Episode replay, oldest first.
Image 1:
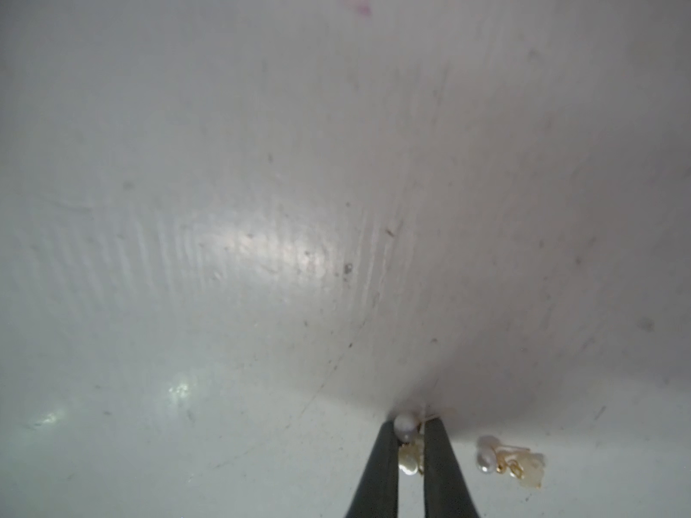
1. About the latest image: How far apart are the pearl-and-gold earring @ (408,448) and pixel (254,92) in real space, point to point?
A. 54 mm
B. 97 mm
B
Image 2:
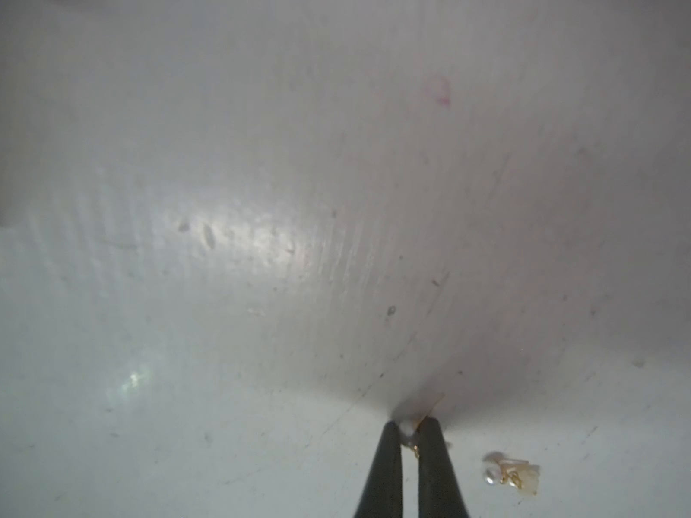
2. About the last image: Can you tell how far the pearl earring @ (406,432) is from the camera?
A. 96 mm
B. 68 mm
A
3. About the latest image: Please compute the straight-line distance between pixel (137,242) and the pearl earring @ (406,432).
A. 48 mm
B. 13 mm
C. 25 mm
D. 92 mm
D
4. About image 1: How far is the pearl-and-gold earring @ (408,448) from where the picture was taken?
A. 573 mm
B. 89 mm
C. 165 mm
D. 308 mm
B
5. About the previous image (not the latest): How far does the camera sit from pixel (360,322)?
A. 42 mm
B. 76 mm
B
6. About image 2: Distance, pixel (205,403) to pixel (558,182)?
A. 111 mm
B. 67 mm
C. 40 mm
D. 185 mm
A
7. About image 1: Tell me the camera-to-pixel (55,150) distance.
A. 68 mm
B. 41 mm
A
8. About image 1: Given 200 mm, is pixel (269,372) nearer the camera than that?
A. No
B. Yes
B
